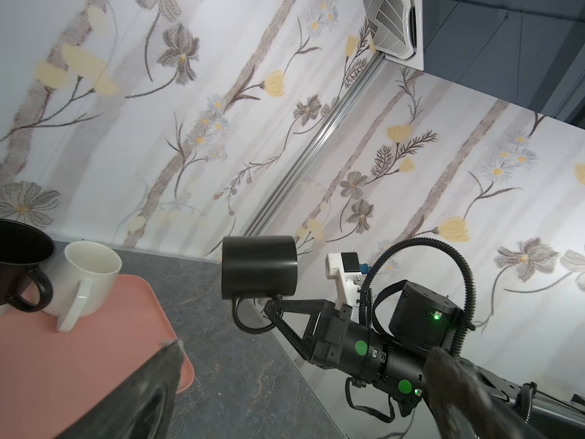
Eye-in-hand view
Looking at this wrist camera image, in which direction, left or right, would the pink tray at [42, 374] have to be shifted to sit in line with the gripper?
right

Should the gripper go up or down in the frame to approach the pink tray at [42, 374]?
down

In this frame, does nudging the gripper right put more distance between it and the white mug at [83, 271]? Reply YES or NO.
YES

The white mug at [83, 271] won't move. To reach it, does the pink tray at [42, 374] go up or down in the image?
up

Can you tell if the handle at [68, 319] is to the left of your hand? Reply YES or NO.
YES

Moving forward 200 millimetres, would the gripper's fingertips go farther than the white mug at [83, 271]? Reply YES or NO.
NO

